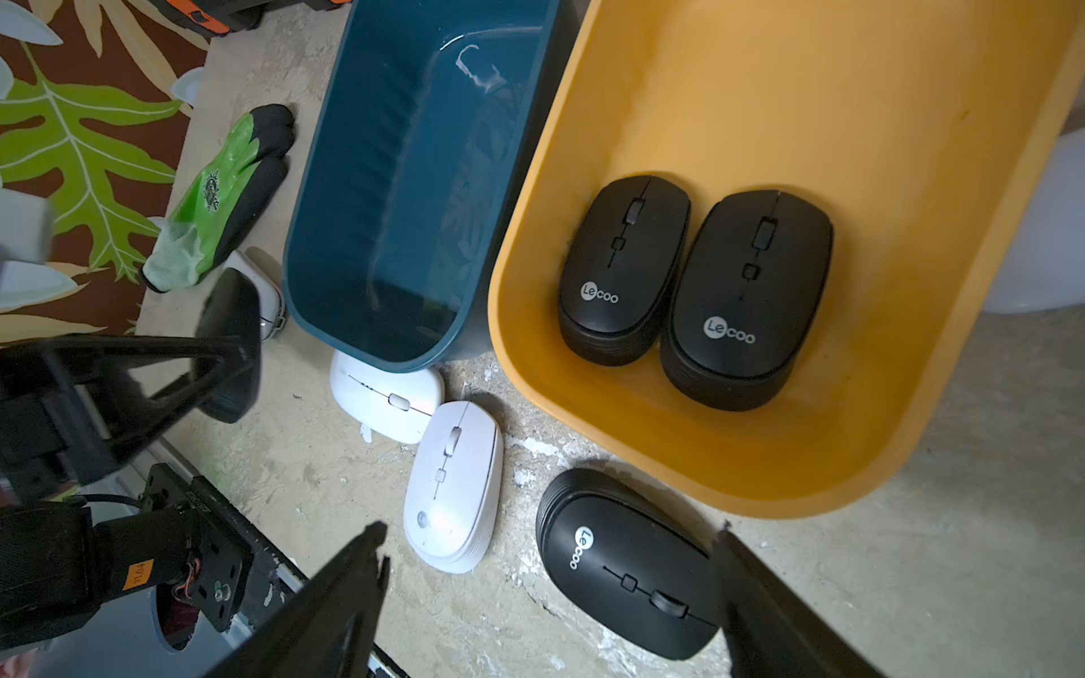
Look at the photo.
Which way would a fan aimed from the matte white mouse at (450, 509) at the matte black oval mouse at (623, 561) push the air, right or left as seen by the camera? right
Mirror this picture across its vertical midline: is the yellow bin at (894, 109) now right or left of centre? left
